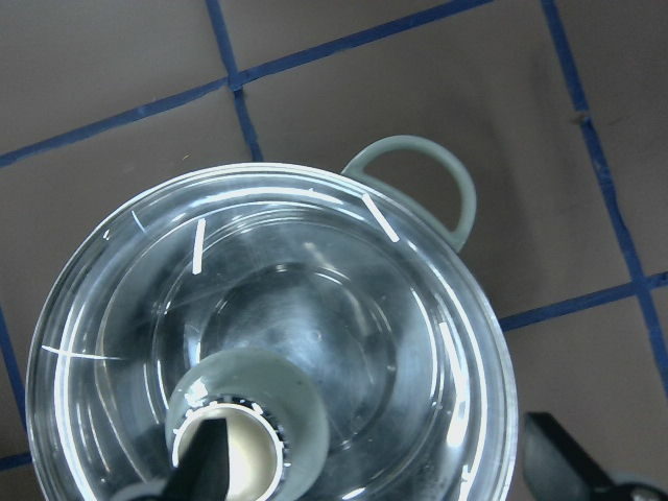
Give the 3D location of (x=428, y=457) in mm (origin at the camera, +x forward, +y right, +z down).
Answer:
(282, 52, 123)

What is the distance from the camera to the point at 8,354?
15.30 inches

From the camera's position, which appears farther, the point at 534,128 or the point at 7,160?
the point at 7,160

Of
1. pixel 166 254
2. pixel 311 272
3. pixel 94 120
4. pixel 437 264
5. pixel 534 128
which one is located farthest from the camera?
pixel 94 120

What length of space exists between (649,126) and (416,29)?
0.18 metres

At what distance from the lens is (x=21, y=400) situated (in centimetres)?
38.8

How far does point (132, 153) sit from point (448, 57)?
0.836ft

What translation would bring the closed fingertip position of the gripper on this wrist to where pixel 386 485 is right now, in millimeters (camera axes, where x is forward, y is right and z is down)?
(141, 18, 89)

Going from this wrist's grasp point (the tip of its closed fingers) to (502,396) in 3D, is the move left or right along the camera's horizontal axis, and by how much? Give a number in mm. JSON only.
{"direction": "right", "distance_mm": 66}

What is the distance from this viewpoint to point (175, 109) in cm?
37.8

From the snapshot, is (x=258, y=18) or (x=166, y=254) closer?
(x=166, y=254)

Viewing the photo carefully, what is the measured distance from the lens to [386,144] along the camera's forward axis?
245 millimetres

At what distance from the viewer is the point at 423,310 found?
28.7cm

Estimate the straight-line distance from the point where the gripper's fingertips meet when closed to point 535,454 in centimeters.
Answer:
5.0

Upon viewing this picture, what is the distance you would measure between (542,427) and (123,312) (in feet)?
0.77

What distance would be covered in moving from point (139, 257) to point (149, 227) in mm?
21

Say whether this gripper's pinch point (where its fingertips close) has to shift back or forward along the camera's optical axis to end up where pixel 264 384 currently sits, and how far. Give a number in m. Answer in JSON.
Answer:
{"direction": "forward", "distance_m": 0.038}

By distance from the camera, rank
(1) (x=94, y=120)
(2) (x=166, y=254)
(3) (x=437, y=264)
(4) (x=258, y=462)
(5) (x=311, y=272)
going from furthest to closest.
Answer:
(1) (x=94, y=120), (5) (x=311, y=272), (2) (x=166, y=254), (3) (x=437, y=264), (4) (x=258, y=462)

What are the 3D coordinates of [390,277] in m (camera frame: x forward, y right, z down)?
(0.294, 0.031, 0.018)

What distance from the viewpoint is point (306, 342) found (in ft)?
1.06

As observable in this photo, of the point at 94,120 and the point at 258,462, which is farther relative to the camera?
the point at 94,120

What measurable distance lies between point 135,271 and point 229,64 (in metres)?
0.19

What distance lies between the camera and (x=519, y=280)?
1.160 feet

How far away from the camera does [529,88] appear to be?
0.35m

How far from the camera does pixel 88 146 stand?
15.12 inches

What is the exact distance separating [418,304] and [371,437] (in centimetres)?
9.7

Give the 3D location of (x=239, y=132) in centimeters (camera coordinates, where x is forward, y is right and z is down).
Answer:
(37.3, -7.8, -8.9)
